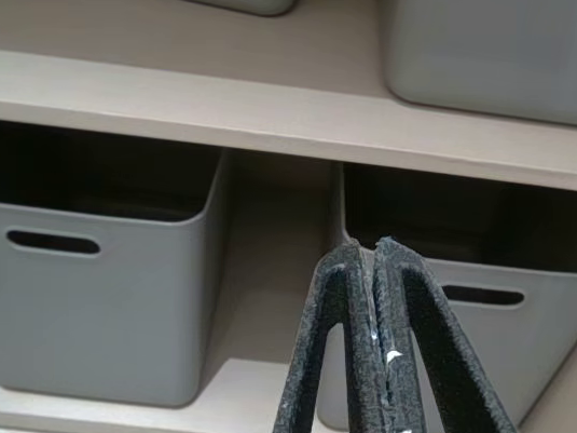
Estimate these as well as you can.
* **the surface at (274, 207) depth from viewpoint (meters):** 1.04
* **the surface at (508, 22) vs the surface at (62, 321) farther:** surface at (62, 321)
* **the surface at (329, 122) depth (from camera) (meters):** 0.52
* **larger camera distance the surface at (121, 174) or the surface at (555, 46):** surface at (121, 174)
* **camera range to the surface at (201, 189) (meters):** 0.90
